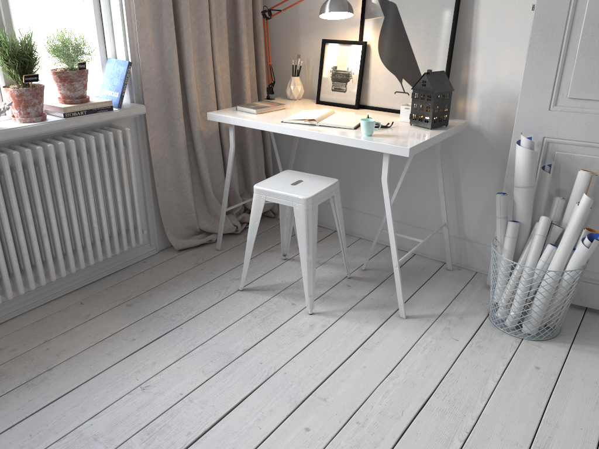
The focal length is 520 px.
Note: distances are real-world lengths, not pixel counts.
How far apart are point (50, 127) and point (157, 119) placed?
567 mm

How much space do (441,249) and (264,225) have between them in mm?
1083

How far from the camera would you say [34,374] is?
6.33ft

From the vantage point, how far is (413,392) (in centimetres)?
186

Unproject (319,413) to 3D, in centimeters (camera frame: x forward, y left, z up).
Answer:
(177, -7, -65)

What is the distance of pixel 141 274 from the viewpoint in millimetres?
2644

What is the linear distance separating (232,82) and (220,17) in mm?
362

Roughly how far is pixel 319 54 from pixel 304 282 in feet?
4.36

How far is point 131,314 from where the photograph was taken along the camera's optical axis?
7.57 ft

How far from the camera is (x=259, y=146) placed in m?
3.12

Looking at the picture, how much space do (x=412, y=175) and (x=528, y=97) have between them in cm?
75

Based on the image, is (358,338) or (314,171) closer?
(358,338)

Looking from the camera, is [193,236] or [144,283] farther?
[193,236]

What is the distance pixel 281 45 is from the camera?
9.85 feet

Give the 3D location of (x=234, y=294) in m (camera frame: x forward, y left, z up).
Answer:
(2.48, 0.31, -0.34)

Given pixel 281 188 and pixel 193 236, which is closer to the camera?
pixel 281 188

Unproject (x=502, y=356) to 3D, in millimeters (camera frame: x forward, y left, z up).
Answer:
(2062, -806, -532)

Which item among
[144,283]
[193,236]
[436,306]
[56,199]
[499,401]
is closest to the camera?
[499,401]

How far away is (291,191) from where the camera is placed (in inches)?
88.8

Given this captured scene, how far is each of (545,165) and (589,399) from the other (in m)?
0.94

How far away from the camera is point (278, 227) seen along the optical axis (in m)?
3.21

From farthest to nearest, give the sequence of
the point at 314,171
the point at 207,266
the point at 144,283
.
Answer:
the point at 314,171 → the point at 207,266 → the point at 144,283

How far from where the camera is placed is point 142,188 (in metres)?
2.72
